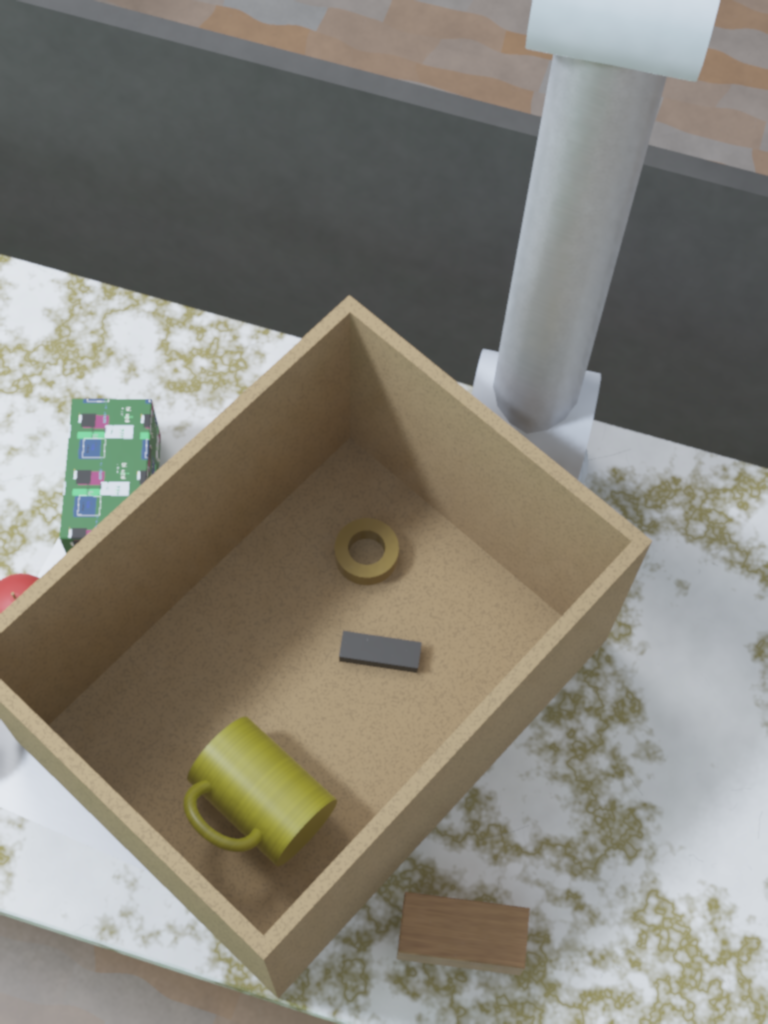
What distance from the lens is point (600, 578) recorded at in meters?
1.11

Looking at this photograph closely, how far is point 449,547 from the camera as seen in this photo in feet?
4.45

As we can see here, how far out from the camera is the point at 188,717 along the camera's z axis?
4.234 feet

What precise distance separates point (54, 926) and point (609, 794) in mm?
456

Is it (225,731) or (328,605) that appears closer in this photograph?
(225,731)

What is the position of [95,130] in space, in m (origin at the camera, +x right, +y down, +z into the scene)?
(-0.266, -0.351, 1.437)

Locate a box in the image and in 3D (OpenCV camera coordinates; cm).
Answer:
[105,460], at (-23.3, -4.3, 130.7)

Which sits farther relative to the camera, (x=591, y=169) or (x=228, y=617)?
(x=228, y=617)

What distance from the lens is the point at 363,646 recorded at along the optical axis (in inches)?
51.33

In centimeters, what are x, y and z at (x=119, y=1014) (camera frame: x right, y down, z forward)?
(-34.8, 66.2, 205.6)

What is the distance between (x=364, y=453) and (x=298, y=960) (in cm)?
45.6

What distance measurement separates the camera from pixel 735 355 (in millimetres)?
1451

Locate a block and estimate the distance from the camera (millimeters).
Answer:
(380, 651), 1302 millimeters

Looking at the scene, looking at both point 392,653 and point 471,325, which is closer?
point 392,653

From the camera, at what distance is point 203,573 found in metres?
1.33

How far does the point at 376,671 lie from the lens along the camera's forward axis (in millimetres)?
1310

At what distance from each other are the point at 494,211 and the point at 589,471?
0.801ft

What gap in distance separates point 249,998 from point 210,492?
107.3cm

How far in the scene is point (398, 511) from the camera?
53.89 inches
